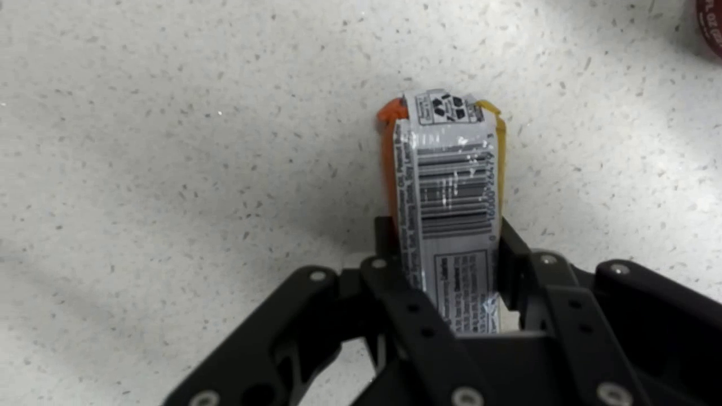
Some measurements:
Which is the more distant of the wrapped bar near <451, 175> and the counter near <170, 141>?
the counter
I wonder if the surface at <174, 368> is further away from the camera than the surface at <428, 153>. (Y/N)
Y
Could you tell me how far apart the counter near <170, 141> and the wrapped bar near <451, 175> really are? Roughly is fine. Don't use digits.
twelve centimetres
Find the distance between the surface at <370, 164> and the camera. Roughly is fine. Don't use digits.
seventeen centimetres
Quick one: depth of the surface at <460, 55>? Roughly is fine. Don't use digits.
sixteen centimetres
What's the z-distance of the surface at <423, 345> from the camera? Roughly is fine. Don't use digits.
nine centimetres
